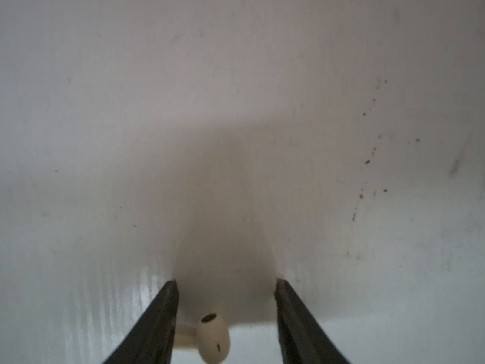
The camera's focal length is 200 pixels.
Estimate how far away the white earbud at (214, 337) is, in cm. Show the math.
Actual size ≈ 1.5 cm
Opposite edges: (196, 341), (229, 335)
Size in the image = √((229 - 196)² + (341 - 335)²) = 34 px
Distance from the camera = focal length · actual size / size in the image = 200 · 1.5 / 34 = 8.8 cm
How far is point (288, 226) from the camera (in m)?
0.099
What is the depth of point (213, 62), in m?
0.089
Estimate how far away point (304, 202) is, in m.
0.098
